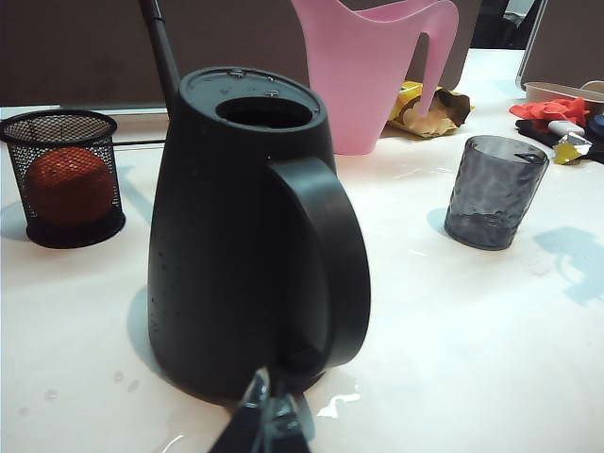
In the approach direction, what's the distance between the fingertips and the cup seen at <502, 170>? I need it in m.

Around 0.312 meters forward.

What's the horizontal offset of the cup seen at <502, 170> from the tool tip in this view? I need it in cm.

Looks like 18.4 centimeters to the right.

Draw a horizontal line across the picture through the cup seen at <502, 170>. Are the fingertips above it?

No.

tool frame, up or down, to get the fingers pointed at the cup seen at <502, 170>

It's down in the gripper's frame.

